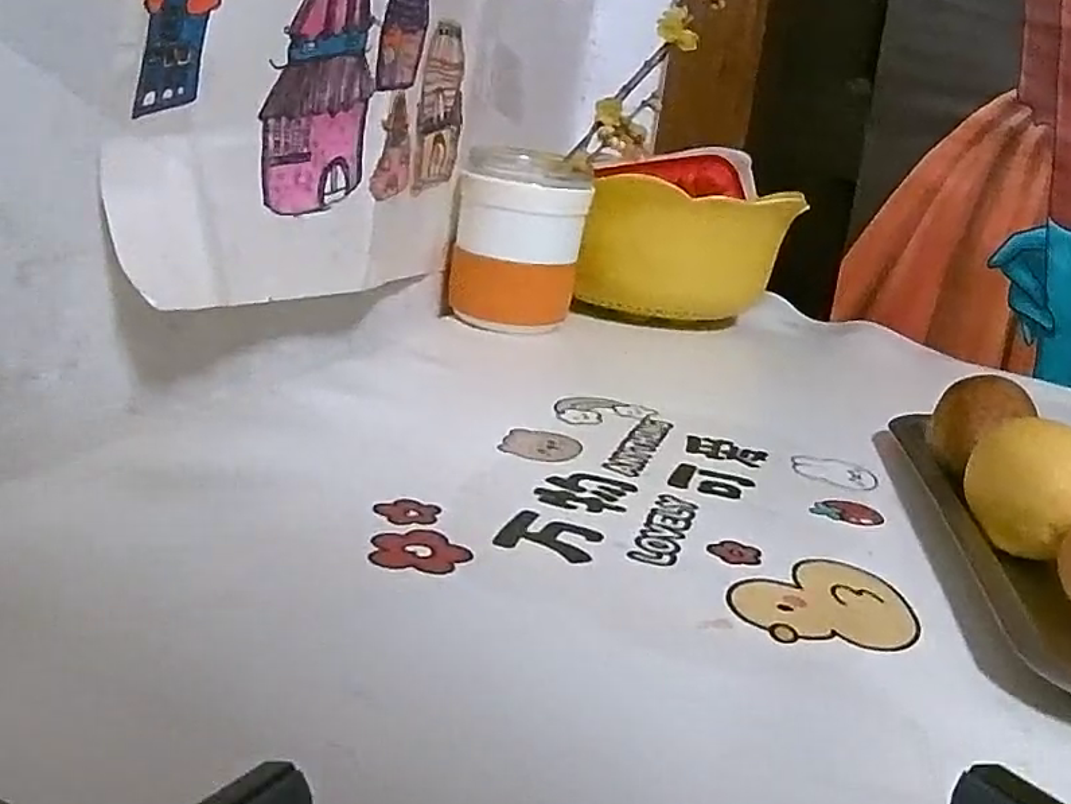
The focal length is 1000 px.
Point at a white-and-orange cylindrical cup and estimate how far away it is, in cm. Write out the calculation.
Position in the image: (521, 206)
Endpoints: (457, 233), (579, 249)
Apparent span = sqrt((579 - 457)**2 + (249 - 233)**2) = 123 px
True span ~ 7.6 cm
Depth = focal length * true span / apparent span = 1000 * 7.6 / 123 = 61.8 cm
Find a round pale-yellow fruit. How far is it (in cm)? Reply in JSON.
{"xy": [1036, 474], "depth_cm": 35.3}
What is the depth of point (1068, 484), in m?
0.349
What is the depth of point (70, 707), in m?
0.189
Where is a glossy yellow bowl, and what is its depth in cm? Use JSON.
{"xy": [662, 255], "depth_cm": 64.6}
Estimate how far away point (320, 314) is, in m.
0.459
